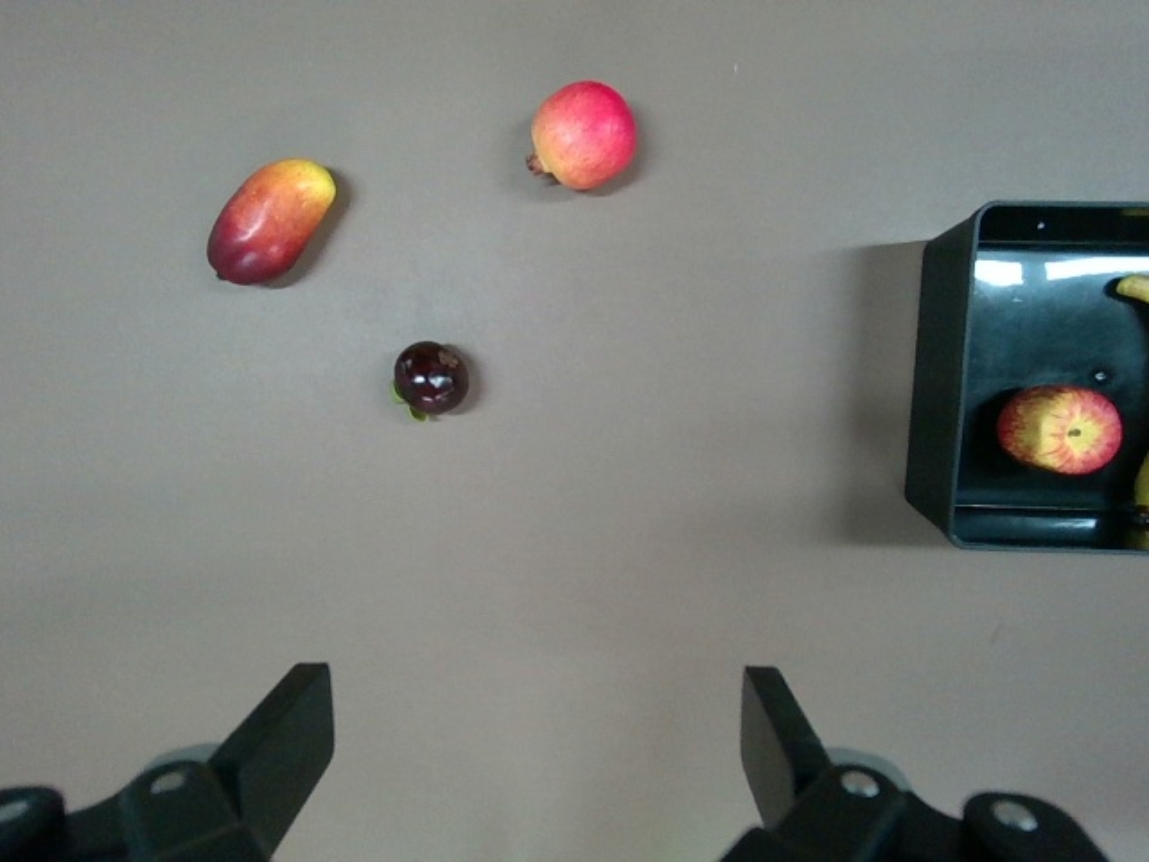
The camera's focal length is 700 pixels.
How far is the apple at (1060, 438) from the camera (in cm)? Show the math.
True span ~ 6.6 cm
Edge pixels: (1060, 387), (1060, 473)
Span in pixels = 473 - 387 = 86 px
Depth = focal length * true span / span in pixels = 700 * 6.6 / 86 = 53.7 cm
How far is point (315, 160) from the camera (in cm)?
58.6
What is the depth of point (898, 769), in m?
0.62
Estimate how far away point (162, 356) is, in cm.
61.6
